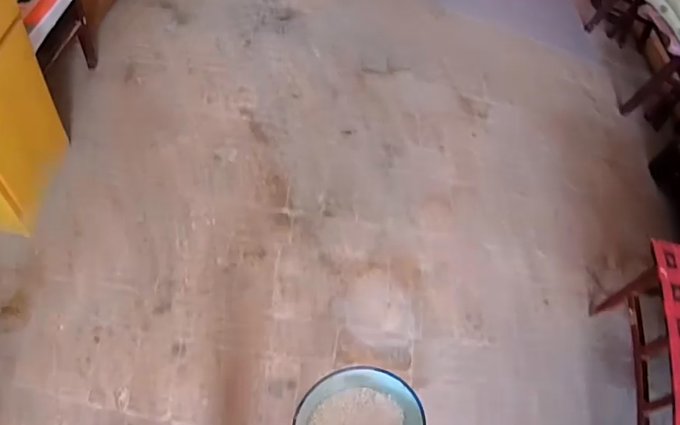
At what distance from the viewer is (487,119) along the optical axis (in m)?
2.125

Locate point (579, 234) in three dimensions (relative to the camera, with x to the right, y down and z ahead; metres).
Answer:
(1.048, 0.078, 1.910)

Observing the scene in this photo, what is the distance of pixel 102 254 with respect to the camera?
139.0cm

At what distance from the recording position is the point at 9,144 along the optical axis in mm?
1059

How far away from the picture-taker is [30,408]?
111.0 centimetres

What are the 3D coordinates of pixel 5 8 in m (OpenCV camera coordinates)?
(-0.780, -0.526, 0.901)

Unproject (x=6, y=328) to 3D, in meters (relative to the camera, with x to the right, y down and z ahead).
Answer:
(-1.007, 0.355, 1.198)

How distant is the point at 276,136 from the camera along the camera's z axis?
1785 mm

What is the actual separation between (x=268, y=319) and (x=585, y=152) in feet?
5.818

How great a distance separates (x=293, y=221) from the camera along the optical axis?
1616 mm

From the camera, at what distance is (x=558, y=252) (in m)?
1.826

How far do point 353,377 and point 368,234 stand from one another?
120.5cm

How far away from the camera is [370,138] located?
6.189 ft

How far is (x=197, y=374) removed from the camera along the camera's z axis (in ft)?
4.217
